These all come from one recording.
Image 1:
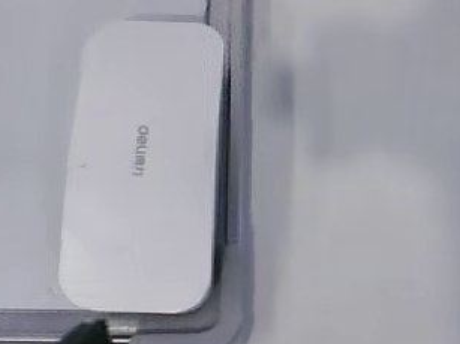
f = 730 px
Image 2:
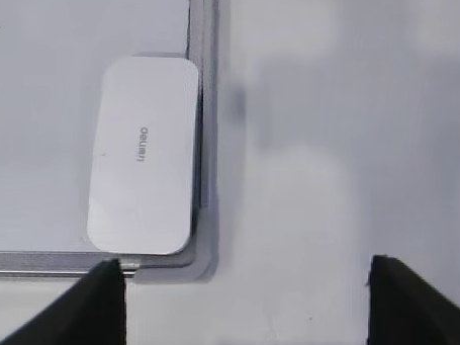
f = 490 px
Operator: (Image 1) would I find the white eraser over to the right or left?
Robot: Left.
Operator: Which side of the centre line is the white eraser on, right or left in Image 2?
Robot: Left.
